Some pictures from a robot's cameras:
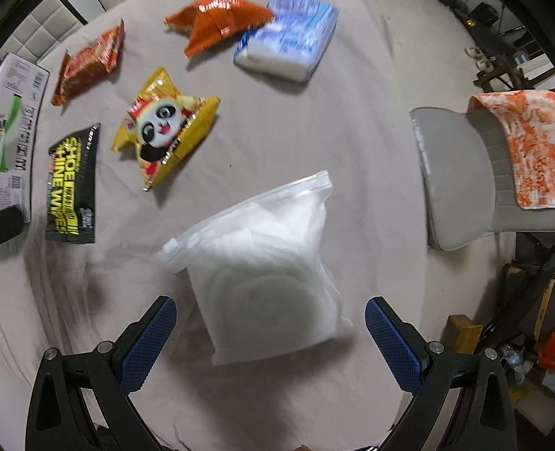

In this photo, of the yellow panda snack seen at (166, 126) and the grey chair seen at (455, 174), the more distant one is the grey chair.
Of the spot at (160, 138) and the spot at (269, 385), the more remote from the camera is the spot at (269, 385).
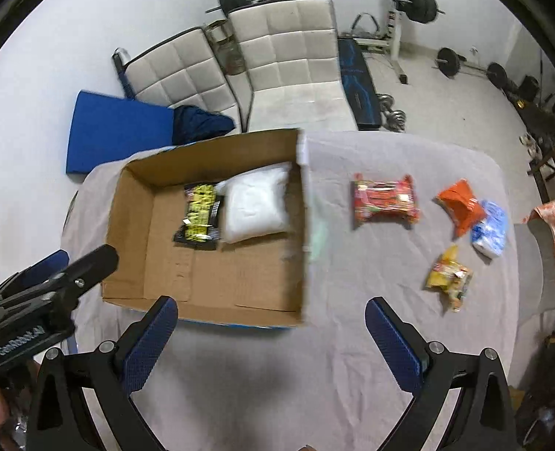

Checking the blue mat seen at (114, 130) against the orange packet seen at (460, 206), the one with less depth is the orange packet.
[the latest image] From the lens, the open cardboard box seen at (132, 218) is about 14.5 inches away.
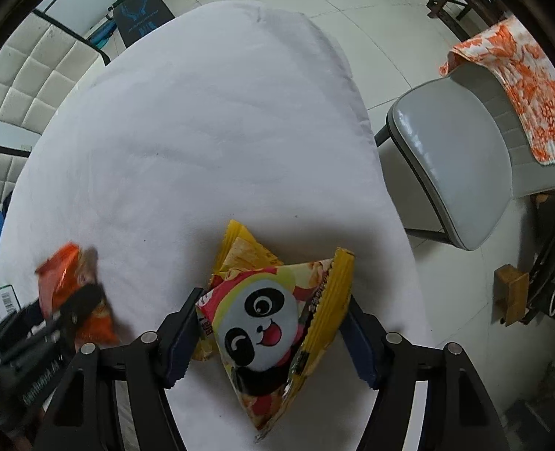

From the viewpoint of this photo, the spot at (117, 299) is 4.8 inches away.
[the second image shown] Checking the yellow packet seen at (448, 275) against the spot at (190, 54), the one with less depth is the yellow packet seen at (448, 275).
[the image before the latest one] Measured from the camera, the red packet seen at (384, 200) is 12.5 inches away.
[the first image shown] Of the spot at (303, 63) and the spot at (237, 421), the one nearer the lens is the spot at (303, 63).
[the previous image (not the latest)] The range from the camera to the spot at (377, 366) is 10.6 inches.
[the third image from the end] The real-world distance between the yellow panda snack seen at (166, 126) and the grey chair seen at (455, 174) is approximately 26.3 inches.
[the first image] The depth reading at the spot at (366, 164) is 6.9 inches.
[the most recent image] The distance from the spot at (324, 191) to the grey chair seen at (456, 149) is 19.2 inches.
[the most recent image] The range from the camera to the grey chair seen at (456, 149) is 14.5 inches.
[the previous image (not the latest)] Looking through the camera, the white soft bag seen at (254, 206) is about 12.4 inches away.
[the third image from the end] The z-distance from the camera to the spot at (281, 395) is 7.2 inches.
